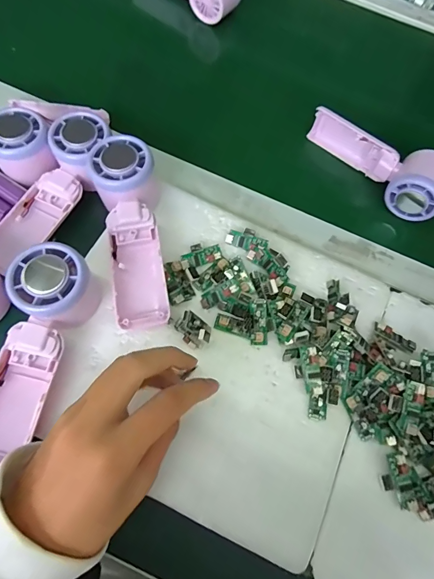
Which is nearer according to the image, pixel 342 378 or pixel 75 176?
pixel 342 378

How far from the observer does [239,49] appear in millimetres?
705

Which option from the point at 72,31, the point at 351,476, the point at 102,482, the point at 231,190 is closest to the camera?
the point at 102,482

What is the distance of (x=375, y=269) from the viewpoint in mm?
372

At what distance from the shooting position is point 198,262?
0.339m

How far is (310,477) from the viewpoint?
29.0 centimetres

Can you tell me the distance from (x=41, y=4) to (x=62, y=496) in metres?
0.916

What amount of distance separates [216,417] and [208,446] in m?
0.022

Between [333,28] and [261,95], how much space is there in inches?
6.93

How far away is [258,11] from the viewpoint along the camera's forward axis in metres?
0.664

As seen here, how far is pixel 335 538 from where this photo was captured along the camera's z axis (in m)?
0.277

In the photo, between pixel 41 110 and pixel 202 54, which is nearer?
pixel 41 110

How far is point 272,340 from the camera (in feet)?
1.055

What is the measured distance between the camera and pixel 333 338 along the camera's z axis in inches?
12.37

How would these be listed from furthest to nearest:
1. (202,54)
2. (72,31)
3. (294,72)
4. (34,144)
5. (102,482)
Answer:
(72,31)
(294,72)
(202,54)
(34,144)
(102,482)

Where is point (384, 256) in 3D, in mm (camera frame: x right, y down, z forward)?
(175, -34, 376)

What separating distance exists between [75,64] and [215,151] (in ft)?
1.378

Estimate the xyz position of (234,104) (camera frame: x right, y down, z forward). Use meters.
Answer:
(0.037, -0.392, 0.768)

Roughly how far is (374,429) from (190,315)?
0.175 metres

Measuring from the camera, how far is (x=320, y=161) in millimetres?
811

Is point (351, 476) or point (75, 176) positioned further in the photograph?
point (75, 176)

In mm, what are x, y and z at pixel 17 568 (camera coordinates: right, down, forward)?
(-103, 145, 199)

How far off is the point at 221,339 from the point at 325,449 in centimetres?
12.2
